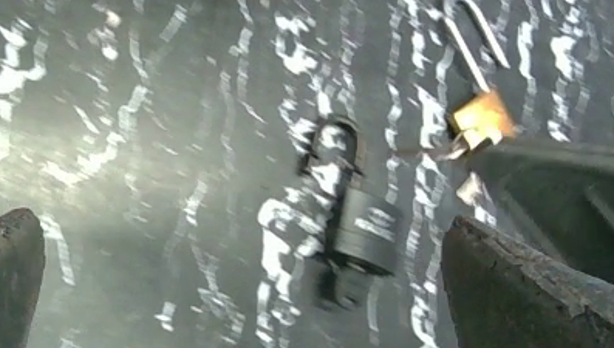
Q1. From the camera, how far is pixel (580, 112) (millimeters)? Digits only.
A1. 654

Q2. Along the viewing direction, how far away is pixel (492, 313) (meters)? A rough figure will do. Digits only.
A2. 0.12

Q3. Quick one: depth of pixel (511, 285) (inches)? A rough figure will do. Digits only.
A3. 4

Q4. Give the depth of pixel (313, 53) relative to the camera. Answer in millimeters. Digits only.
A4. 484

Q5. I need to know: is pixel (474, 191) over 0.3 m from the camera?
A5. Yes.

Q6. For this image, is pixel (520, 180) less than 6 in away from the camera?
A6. No.

